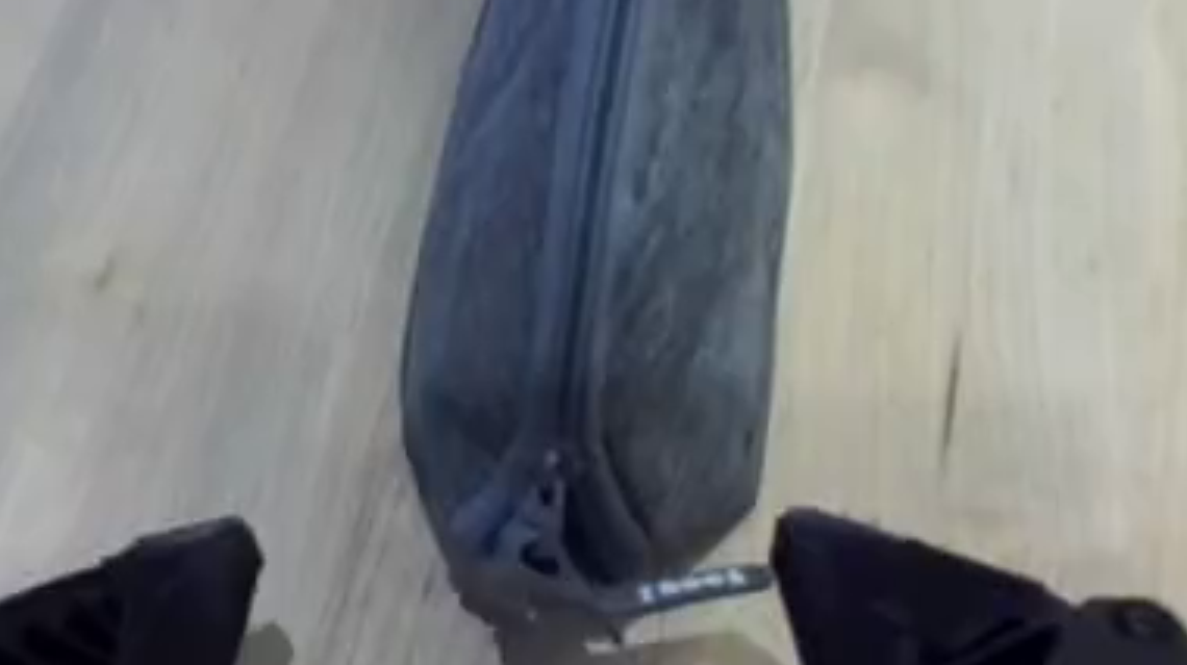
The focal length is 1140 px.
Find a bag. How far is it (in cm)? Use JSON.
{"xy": [595, 304], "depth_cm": 19.8}
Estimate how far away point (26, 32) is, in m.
0.305
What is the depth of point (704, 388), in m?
0.221
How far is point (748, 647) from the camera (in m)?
0.257
